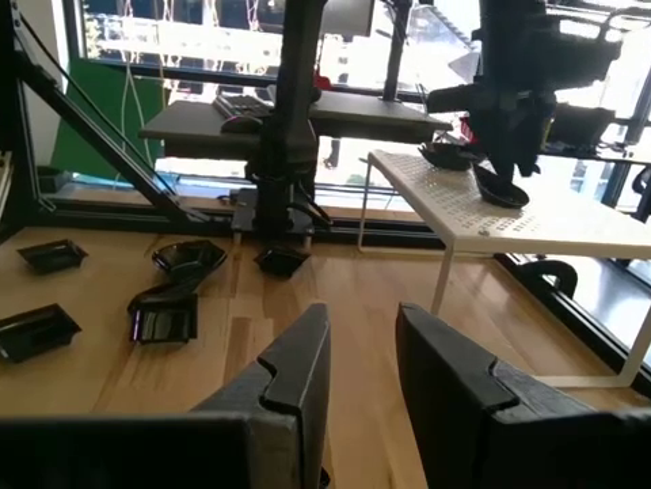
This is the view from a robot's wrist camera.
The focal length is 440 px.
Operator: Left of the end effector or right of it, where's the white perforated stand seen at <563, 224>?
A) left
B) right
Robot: B) right
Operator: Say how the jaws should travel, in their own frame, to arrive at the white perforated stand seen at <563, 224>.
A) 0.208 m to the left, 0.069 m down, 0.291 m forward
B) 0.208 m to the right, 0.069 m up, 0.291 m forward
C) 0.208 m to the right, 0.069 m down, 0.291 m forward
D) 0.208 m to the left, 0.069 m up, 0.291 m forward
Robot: C) 0.208 m to the right, 0.069 m down, 0.291 m forward
